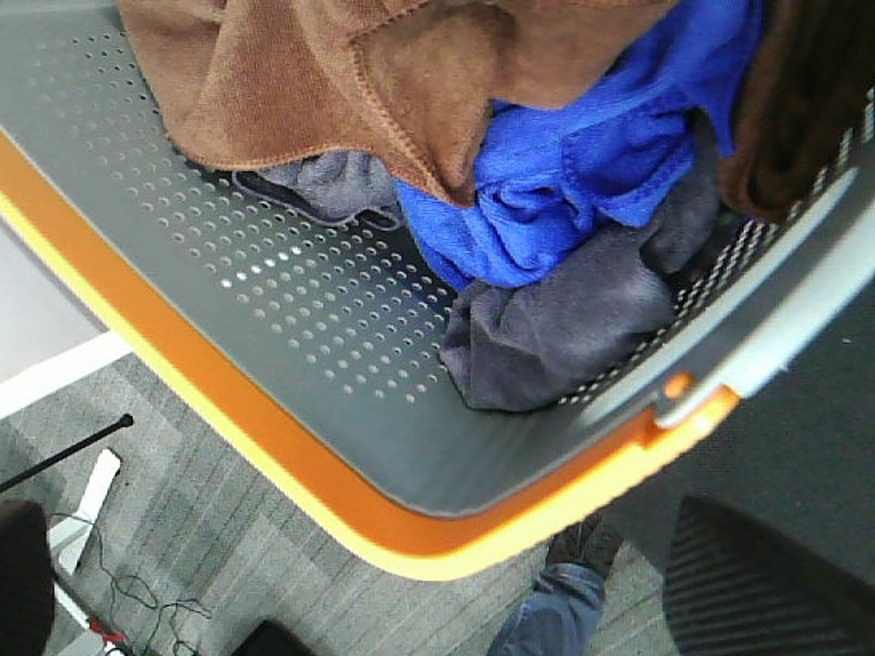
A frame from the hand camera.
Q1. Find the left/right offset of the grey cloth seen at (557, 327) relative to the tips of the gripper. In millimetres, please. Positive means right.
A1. +78

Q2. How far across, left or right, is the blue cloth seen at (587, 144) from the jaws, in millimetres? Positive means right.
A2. +85

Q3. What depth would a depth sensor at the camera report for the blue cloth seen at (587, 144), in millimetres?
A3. 286

